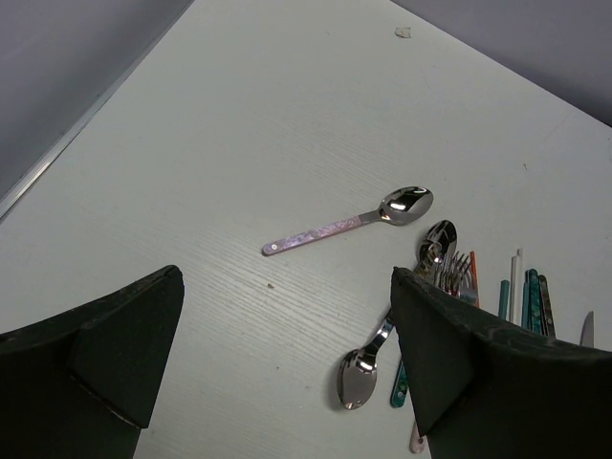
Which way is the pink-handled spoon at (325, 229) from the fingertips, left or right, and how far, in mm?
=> right: 34mm
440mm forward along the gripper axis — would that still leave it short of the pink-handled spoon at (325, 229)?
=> nope
